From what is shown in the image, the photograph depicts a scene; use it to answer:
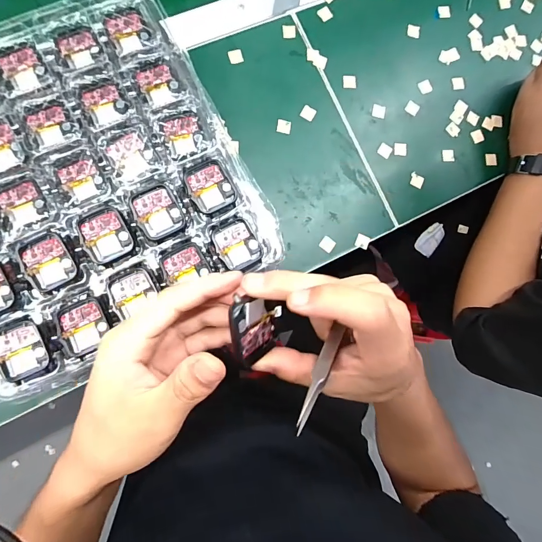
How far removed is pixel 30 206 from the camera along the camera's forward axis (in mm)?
296

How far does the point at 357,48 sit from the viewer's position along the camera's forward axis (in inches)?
17.59

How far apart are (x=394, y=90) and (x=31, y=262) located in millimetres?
454

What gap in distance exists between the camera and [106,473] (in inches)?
8.07

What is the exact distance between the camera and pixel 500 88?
0.474m

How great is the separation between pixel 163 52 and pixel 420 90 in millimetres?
327

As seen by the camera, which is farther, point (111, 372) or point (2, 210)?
point (2, 210)

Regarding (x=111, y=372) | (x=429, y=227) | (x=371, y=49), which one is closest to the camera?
(x=111, y=372)

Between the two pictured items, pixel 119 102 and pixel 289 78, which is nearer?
pixel 119 102

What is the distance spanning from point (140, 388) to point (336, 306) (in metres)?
0.121

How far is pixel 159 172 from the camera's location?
0.998 feet

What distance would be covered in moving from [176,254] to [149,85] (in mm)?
160

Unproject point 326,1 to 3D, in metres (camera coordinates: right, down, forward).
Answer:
(0.071, -0.345, 0.443)

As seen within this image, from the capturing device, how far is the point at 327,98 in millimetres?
433

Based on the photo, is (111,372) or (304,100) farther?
(304,100)

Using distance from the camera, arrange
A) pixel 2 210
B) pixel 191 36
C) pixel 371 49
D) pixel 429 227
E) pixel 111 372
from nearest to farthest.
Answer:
pixel 111 372 < pixel 2 210 < pixel 191 36 < pixel 371 49 < pixel 429 227

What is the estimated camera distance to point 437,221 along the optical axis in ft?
2.037

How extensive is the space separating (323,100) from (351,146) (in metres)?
0.066

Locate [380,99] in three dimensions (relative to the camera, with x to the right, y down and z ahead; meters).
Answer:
(0.140, -0.221, 0.445)

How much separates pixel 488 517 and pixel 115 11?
0.592 metres

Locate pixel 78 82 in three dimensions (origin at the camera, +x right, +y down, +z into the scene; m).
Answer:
(-0.170, -0.166, 0.307)

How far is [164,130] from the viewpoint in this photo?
1.036ft

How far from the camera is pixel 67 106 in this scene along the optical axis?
0.305 m
